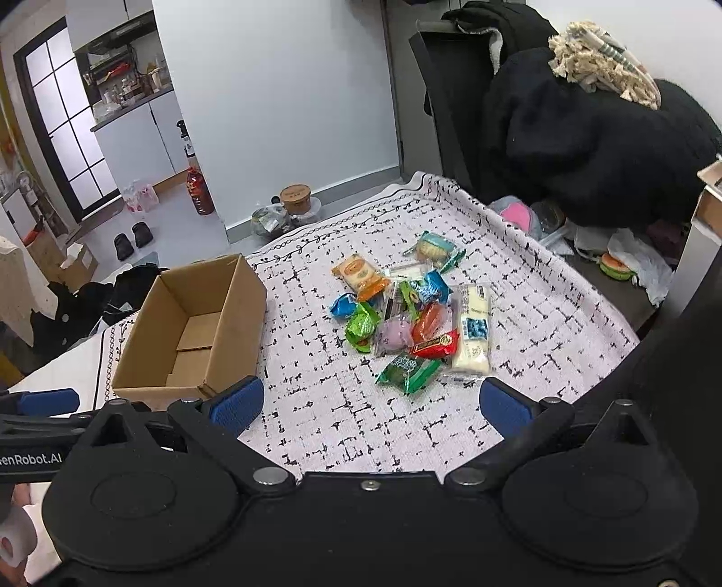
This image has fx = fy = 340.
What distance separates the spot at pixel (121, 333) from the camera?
about 48.6 centimeters
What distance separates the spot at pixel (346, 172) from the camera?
about 155.8 centimeters
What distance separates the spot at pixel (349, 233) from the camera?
about 55.5 centimeters
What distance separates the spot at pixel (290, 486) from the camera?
about 5.4 centimeters
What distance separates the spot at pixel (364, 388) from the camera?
about 36.5 centimeters
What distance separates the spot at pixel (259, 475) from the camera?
about 5.5 centimeters
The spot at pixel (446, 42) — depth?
about 44.9 centimeters
